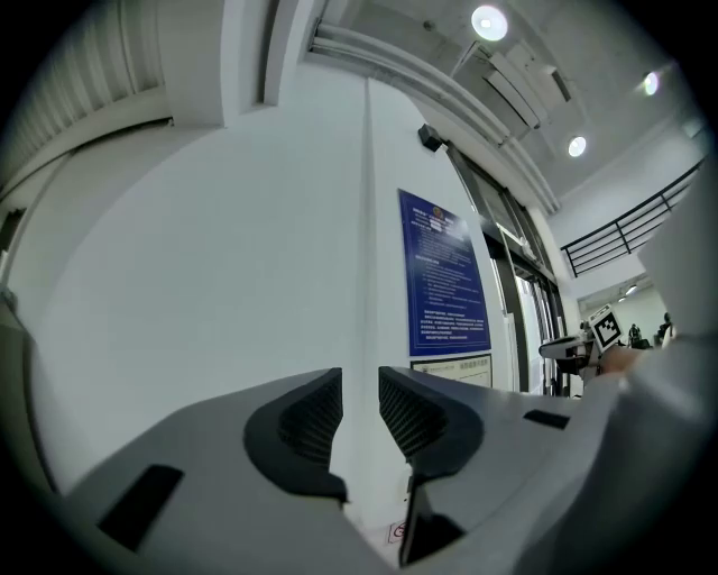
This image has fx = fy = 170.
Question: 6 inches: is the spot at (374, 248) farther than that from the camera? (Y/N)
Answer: Y

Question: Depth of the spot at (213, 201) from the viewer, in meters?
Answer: 0.267 meters

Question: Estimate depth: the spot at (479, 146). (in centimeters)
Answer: 202.9 centimeters

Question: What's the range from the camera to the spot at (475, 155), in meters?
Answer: 2.192 meters

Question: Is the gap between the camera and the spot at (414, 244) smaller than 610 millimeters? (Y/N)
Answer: Y

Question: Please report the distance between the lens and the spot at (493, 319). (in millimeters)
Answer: 445 millimeters

